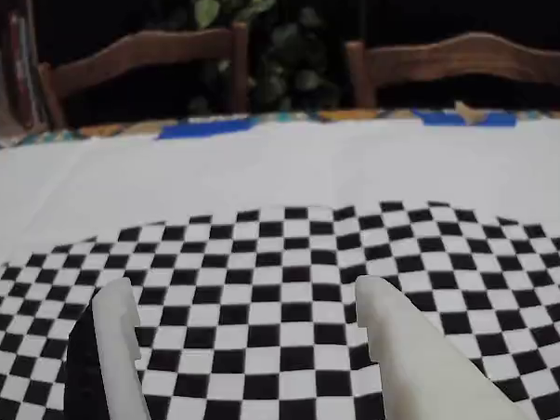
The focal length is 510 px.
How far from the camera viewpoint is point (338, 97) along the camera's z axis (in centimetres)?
103.0

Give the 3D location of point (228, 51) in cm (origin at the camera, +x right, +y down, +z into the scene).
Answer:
(-8.8, -26.4, 81.5)

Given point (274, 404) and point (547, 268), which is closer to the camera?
point (274, 404)

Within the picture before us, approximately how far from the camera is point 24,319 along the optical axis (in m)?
0.317

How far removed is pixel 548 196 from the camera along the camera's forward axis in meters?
0.415

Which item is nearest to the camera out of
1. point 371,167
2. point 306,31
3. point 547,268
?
point 547,268

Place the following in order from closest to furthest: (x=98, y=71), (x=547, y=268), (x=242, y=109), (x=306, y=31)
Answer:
1. (x=547, y=268)
2. (x=98, y=71)
3. (x=242, y=109)
4. (x=306, y=31)

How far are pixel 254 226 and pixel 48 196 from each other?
0.772 ft

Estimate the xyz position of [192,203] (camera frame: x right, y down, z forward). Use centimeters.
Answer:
(-7.8, -0.6, 44.8)

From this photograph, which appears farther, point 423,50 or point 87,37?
point 87,37

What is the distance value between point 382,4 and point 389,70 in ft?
1.216

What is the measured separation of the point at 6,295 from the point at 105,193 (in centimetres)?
16.3

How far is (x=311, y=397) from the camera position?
0.258 m

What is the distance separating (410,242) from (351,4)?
735 mm

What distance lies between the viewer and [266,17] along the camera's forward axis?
3.150ft

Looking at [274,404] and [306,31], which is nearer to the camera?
[274,404]

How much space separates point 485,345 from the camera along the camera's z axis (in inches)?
10.86

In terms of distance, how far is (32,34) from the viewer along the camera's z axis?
104.3 centimetres

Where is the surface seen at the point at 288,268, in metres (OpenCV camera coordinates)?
(0.006, 0.041, 0.360)

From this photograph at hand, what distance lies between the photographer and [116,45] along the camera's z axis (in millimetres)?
738

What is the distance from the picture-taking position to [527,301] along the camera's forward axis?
0.995ft

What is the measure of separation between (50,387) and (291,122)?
0.428 metres

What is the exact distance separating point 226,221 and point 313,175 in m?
0.105
